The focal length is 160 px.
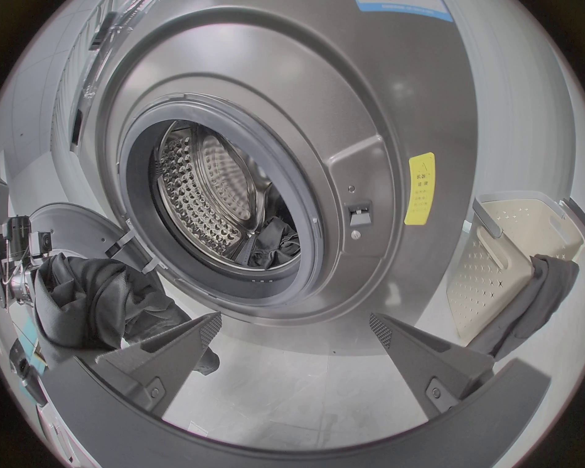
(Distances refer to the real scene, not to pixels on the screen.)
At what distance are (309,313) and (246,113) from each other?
27.9 cm

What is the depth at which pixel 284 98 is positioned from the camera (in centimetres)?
8.5

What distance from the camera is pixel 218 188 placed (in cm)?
48.1

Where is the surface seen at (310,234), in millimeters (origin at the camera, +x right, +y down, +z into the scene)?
(16, 0, 141)

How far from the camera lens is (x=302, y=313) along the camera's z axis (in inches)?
10.27

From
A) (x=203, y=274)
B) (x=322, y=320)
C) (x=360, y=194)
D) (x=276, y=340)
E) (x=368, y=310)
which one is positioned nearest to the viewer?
(x=360, y=194)

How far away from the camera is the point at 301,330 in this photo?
286mm

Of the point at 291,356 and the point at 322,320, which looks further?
the point at 291,356

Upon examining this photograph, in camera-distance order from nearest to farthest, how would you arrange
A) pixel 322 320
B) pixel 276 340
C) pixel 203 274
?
pixel 322 320 < pixel 203 274 < pixel 276 340

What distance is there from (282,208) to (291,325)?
0.317m

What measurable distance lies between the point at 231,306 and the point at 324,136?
1.198 ft

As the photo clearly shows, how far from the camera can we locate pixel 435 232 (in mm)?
107

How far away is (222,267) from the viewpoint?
33.0 centimetres

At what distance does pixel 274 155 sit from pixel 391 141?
0.079m

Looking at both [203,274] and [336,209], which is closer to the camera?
[336,209]

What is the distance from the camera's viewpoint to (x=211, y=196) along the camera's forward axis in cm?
48.8

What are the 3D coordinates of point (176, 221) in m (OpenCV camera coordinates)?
(-0.251, -0.027, 0.299)

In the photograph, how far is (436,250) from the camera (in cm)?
11.7

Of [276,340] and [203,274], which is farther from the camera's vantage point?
[276,340]

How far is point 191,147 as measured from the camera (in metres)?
0.390

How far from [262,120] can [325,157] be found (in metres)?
0.052

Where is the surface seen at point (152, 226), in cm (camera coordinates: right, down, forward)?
(-26.2, -1.4, 23.9)

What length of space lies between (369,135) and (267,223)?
0.412 metres
